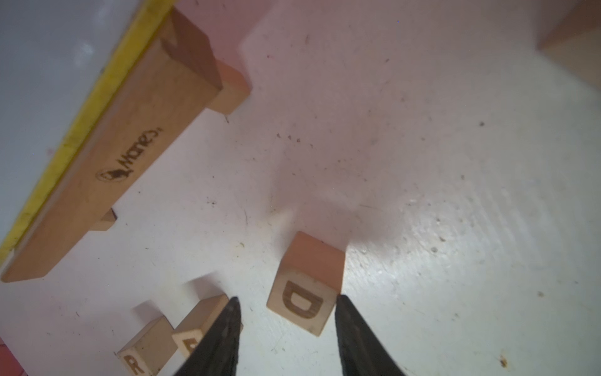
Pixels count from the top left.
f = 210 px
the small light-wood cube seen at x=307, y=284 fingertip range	0.01 metres
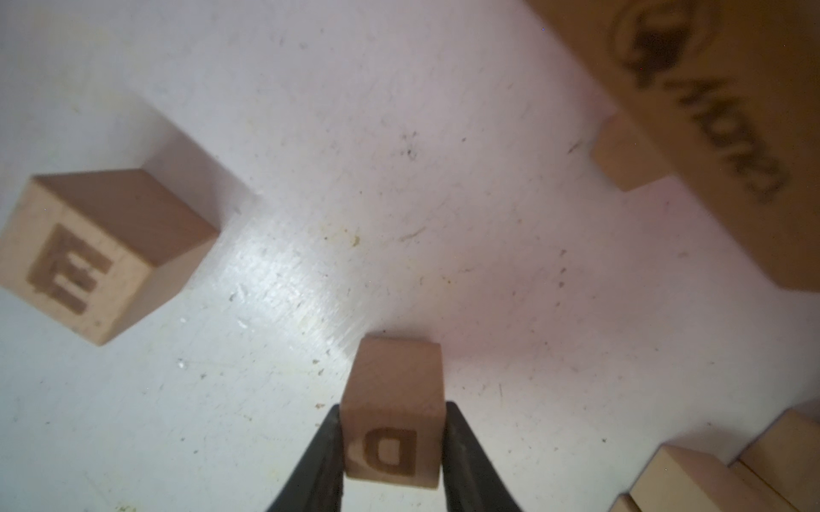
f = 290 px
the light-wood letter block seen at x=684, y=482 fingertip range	0.12 metres
